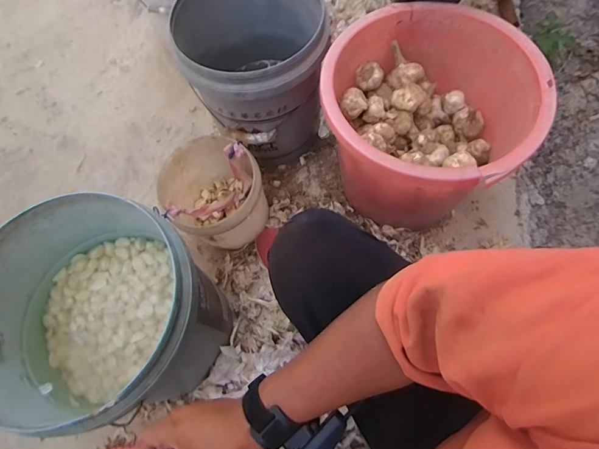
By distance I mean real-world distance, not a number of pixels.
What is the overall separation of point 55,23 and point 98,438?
3.930ft

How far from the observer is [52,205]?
55.1cm

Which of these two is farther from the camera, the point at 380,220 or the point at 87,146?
the point at 87,146

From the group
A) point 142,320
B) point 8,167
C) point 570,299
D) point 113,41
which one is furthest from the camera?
point 113,41

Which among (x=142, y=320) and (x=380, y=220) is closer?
(x=142, y=320)

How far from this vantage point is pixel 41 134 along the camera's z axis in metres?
1.041

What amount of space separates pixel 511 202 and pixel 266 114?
600 mm

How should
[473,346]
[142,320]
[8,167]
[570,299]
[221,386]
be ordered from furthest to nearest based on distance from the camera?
[8,167], [221,386], [142,320], [473,346], [570,299]

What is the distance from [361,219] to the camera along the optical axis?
2.855 feet

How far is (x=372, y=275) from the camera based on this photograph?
0.404 metres

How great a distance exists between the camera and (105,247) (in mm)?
670

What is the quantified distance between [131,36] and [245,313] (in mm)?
942

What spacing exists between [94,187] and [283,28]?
1.969 ft

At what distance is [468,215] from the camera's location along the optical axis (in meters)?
0.884

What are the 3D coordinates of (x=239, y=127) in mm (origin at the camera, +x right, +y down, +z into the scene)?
(-125, -203, 799)

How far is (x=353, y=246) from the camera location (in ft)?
1.331

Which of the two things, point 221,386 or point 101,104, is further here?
point 101,104

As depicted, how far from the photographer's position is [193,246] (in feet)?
2.935

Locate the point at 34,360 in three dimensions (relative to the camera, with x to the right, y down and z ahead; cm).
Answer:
(-41.3, 21.2, 59.6)

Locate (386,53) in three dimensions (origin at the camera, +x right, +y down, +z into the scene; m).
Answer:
(0.169, -0.332, 0.745)

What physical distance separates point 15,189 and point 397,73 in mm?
959

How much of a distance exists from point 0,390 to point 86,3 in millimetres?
1211

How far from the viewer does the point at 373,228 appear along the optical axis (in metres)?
0.844
